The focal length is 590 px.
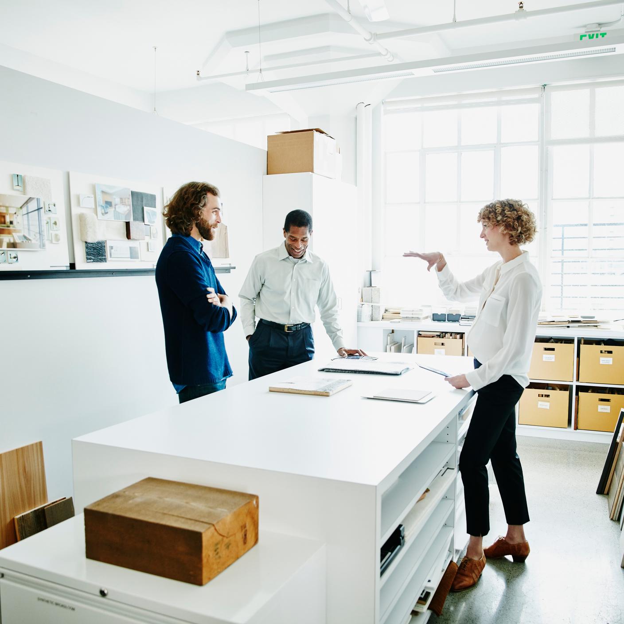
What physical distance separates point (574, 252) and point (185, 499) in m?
5.36

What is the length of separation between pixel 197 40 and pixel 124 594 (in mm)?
5733

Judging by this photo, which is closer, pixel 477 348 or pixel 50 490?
pixel 477 348

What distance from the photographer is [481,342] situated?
8.32 feet

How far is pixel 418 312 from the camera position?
5.82 meters

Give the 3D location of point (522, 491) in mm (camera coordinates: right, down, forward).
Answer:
(998, 851, 2791)

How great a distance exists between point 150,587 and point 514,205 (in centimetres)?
206

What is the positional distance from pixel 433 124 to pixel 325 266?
3.48 meters

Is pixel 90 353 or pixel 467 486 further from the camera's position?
pixel 90 353

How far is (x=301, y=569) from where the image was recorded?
136cm

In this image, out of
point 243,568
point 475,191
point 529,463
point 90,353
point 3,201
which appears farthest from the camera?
point 475,191

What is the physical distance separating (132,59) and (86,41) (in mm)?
581

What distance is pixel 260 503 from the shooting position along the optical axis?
155 cm

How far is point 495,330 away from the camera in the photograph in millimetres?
2484

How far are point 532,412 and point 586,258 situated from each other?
5.67 ft

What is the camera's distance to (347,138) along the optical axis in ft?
20.5

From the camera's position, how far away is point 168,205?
8.81 feet

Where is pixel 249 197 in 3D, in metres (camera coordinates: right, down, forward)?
(-0.53, -0.97, 4.97)

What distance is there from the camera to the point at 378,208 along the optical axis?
6.47m

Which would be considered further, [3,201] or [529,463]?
[529,463]

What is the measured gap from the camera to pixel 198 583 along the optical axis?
4.18 feet

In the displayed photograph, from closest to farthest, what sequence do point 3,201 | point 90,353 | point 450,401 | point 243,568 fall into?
point 243,568 → point 450,401 → point 3,201 → point 90,353

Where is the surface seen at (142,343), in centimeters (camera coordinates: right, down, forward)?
(-109, 20, 379)
